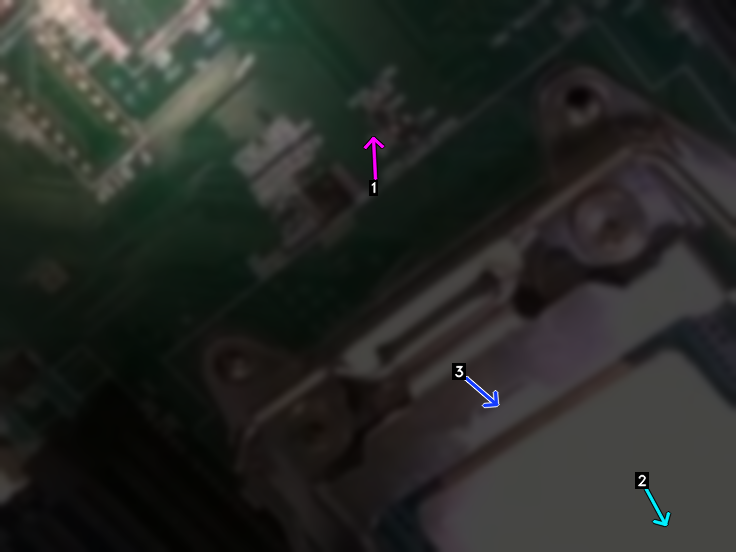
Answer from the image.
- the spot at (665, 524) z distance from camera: 14.6 centimeters
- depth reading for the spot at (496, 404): 14.3 centimeters
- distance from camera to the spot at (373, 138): 13.9 centimeters
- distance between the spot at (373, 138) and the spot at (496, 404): 3.7 centimeters
